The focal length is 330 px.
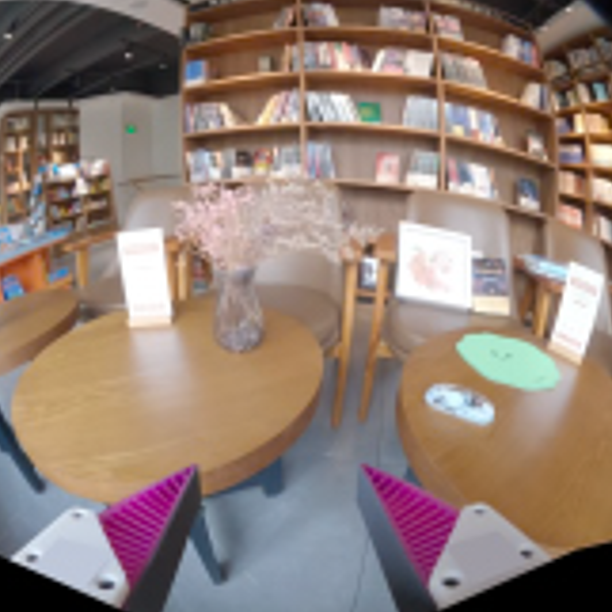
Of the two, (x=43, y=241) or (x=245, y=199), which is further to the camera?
(x=43, y=241)

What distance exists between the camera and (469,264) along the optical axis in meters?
1.146

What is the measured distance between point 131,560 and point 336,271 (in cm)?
124.6

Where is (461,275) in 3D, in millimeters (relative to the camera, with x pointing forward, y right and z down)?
(1141, 579, -125)

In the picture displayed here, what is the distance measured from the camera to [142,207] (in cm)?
148.4

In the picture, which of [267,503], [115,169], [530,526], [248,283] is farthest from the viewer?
[115,169]

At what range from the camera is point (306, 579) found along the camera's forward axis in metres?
0.610

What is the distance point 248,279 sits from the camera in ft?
1.887

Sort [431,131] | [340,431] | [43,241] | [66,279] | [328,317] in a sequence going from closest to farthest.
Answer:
[328,317]
[340,431]
[431,131]
[43,241]
[66,279]

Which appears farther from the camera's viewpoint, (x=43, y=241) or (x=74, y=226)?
(x=74, y=226)

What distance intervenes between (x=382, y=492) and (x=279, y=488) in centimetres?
86.8

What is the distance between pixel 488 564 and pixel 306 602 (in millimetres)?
787

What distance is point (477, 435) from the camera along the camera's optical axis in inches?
15.73

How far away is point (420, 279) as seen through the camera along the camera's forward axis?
3.795 feet

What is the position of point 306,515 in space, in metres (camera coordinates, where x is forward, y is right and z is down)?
(0.802, 0.009, 0.581)

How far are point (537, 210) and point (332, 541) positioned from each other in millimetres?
2354

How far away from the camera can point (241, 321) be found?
23.07 inches

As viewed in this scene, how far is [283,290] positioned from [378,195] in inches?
55.26

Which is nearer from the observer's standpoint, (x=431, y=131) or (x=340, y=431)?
(x=340, y=431)

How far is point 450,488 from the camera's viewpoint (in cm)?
32.6

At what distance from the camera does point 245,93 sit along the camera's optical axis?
208.7 cm

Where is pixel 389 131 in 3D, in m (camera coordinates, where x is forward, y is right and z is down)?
(1.927, 0.562, -1.163)

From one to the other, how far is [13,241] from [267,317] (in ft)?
9.142
